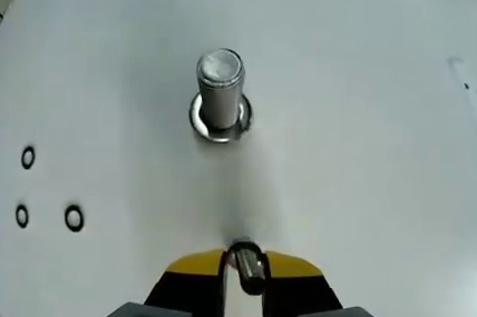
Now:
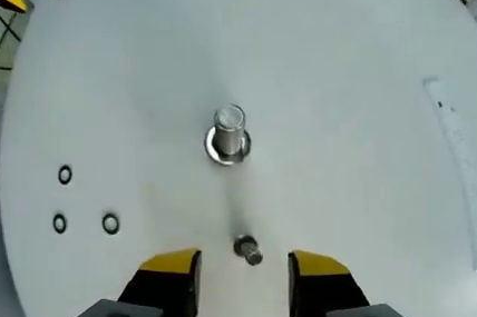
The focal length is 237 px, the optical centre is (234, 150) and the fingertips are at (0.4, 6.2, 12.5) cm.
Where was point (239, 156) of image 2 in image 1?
[236, 130]
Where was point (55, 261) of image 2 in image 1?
[18, 258]
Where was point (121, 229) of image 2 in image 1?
[85, 225]
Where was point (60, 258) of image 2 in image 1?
[23, 255]
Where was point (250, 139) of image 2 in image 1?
[251, 110]
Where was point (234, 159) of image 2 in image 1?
[230, 135]
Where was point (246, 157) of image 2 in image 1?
[246, 132]
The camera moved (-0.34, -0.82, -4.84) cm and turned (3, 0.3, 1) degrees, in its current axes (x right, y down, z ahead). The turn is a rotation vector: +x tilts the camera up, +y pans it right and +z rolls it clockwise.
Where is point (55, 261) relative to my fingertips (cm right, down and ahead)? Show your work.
Match in image 1: (18, 258)
Lens distortion: too large to triangulate
Depth by eye ≈ 16.0 cm
Right of the camera ≈ -17.2 cm
Down from the camera ≈ 10.7 cm
From the fingertips = (right, down, depth) - fingertips = (-17.2, 10.7, 16.0) - (0.4, 6.2, 12.5) = (-17.6, 4.5, 3.5) cm
Between the fingers? no
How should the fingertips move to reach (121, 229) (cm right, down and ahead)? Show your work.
Match in image 1: (85, 225)
Lens distortion: too large to triangulate
Depth by eye ≈ 17.5 cm
Right of the camera ≈ -9.5 cm
Down from the camera ≈ 6.6 cm
From the fingertips = (right, down, depth) - fingertips = (-9.5, 6.6, 17.5) - (0.4, 6.2, 12.5) = (-9.9, 0.4, 5.0) cm
Between the fingers? no
